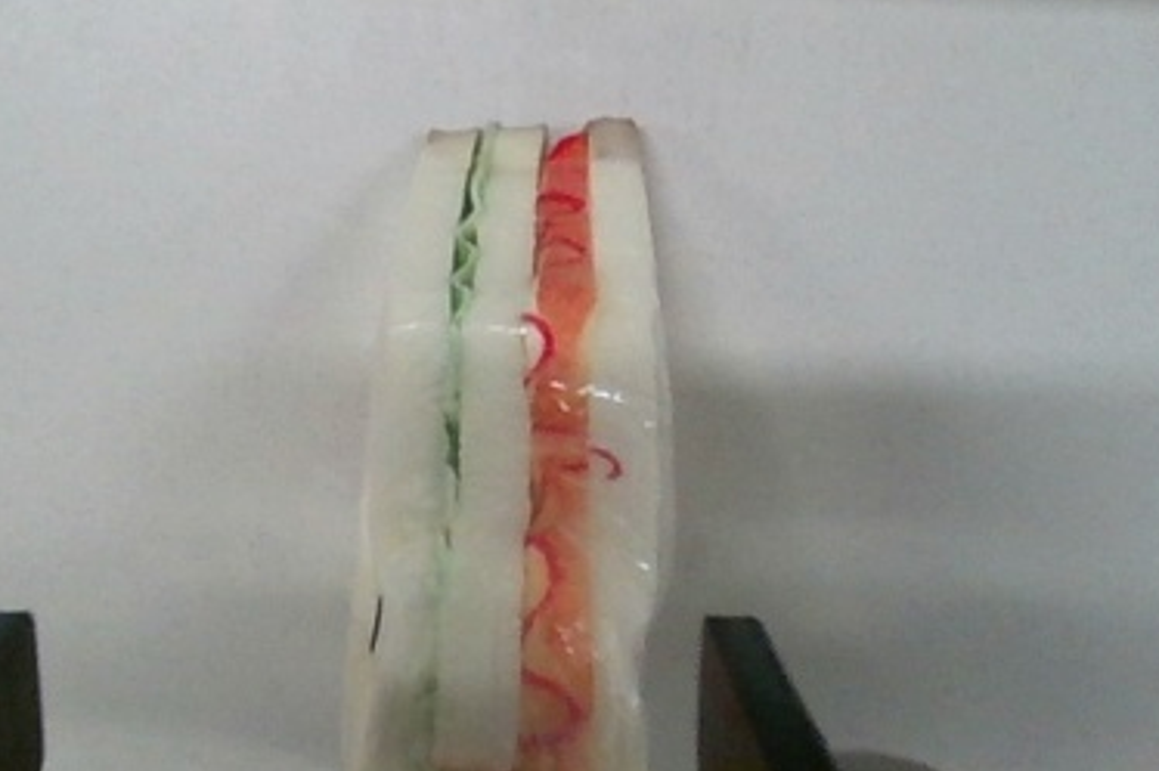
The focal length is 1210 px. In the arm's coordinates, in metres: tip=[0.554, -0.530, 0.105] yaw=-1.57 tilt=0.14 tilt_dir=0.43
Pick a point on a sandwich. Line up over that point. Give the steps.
Sandwich: at (506, 518)
Spot straight below the gripper: (391, 599)
Gap right in the image: about 0.018 m
Gap up in the image: about 0.010 m
Image right, in the arm's axes = (cos(yaw), sin(yaw)) = (cos(-1.57), sin(-1.57)) = (0.001, -1.000)
Image up, in the arm's axes = (-sin(yaw), cos(yaw)) = (1.000, 0.001)
Move = gap right * image right + gap up * image up = 0.018 * (0.001, -1.000) + 0.010 * (1.000, 0.001) = (0.010, -0.018) m
New position = tip + move = (0.554, -0.530) + (0.010, -0.018) = (0.564, -0.548) m
Length of the move = sqrt(0.010^2 + (-0.018)^2) = 0.021 m
Lined up already (within 0.02 m)? 0.021 >= 0.02, so no
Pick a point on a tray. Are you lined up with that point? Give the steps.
Tray: at (26, 270)
Spot straight below the gripper: (391, 599)
Gap right in the image: about -0.091 m
Gap up in the image: about 0.045 m
Image right, in the arm's axes = (cos(yaw), sin(yaw)) = (cos(-1.57), sin(-1.57)) = (0.001, -1.000)
Image up, in the arm's axes = (-sin(yaw), cos(yaw)) = (1.000, 0.001)
Move = gap right * image right + gap up * image up = -0.091 * (0.001, -1.000) + 0.045 * (1.000, 0.001) = (0.045, 0.091) m
New position = tip + move = (0.554, -0.530) + (0.045, 0.091) = (0.599, -0.439) m
Length of the move = sqrt(0.045^2 + 0.091^2) = 0.102 m
Lined up (within 0.02 m)? 0.102 >= 0.02, so no
